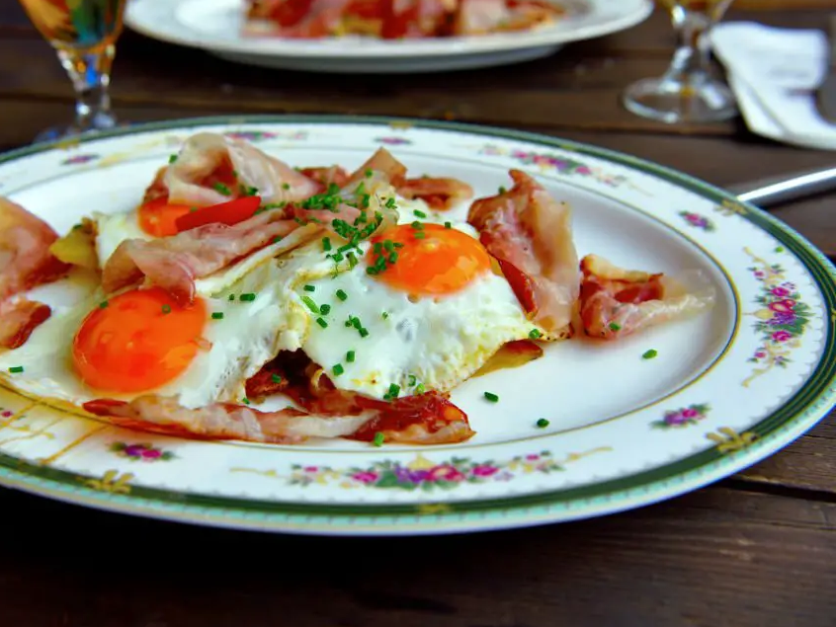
### Of the glass foot @ 681,99 and the cured ham slice @ 226,420, which sits deeper in the scene? Answer in a sentence.
That's the glass foot.

### Estimate the actual length of the glass foot @ 681,99. Tell me briefly.
Probably 5.7 centimeters.

### At what distance from the camera does the bacon strip @ 191,254 appear? Tell me briefly.
45.9 centimeters.

